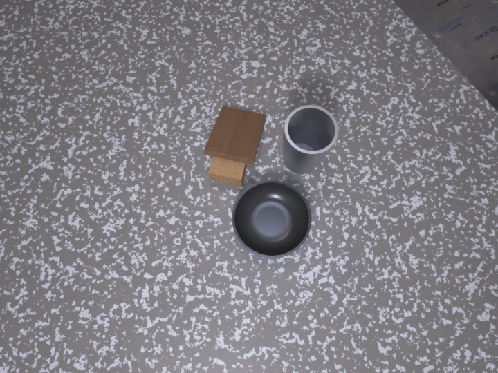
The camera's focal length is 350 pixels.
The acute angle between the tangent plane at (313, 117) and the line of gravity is 2 deg.
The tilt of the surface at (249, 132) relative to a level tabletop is 23 deg.
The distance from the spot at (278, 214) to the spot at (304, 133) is 10.8cm.
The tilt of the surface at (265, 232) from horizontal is 0 deg.
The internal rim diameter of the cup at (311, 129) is 5.2cm.
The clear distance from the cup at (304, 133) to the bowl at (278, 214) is 2.2cm.
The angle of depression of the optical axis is 73 deg.
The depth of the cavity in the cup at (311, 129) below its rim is 8.3cm.
